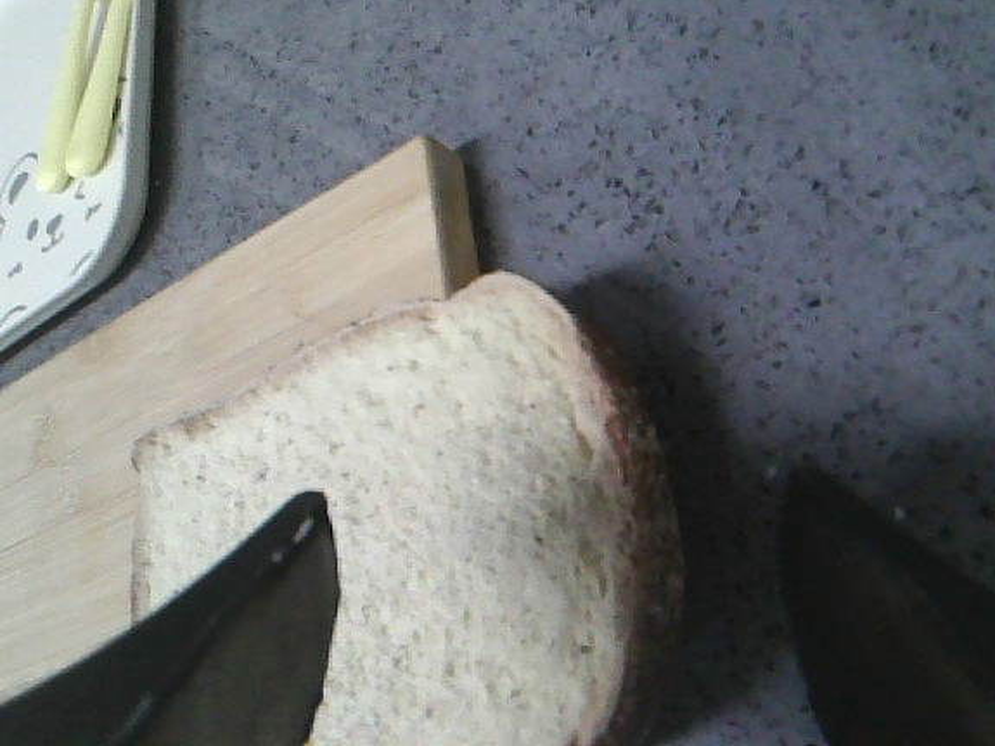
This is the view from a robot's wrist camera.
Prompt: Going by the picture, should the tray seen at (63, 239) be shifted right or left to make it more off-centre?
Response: Left.

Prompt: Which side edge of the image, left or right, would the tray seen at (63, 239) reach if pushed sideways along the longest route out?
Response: Right.

